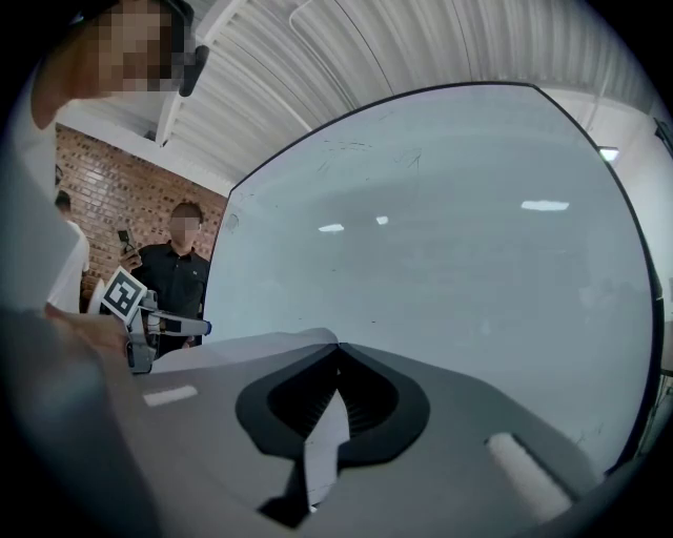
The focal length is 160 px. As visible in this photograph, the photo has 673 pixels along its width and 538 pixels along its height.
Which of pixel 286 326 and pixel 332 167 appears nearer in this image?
pixel 286 326

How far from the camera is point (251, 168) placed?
5.510 ft

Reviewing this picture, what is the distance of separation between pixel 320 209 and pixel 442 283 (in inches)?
9.37

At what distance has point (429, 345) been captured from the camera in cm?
15.6

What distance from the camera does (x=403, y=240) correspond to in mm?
201

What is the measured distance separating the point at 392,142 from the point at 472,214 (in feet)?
0.67

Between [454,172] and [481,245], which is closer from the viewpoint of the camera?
[481,245]

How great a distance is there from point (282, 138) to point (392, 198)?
185.0 centimetres

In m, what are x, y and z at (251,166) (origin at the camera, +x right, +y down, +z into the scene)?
(-1.087, -1.281, 1.654)

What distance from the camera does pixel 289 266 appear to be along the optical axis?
11.57 inches

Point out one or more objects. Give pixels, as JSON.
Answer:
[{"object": "paper", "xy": [237, 348]}]

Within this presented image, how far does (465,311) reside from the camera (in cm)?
14.6

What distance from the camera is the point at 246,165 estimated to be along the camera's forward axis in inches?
63.61

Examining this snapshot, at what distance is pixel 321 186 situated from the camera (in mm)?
308

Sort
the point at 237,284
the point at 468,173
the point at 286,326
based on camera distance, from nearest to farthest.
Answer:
the point at 468,173 → the point at 286,326 → the point at 237,284

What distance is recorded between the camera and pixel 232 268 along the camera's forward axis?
41.7cm

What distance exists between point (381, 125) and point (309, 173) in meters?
0.20

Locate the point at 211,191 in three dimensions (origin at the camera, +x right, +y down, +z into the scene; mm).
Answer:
(-1488, -902, 1473)
